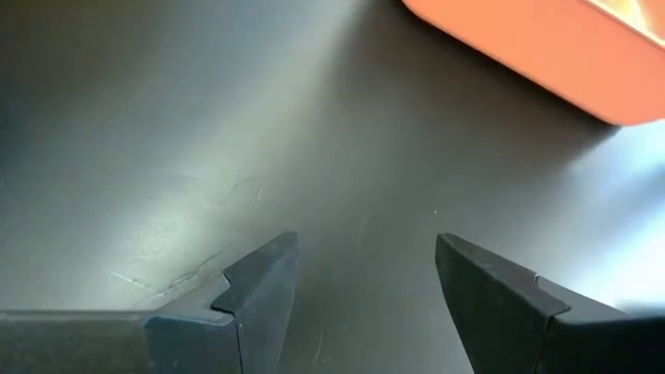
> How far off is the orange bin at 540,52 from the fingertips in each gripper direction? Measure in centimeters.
Go 12.1 centimetres right, 6.5 centimetres up and 13.5 centimetres forward.
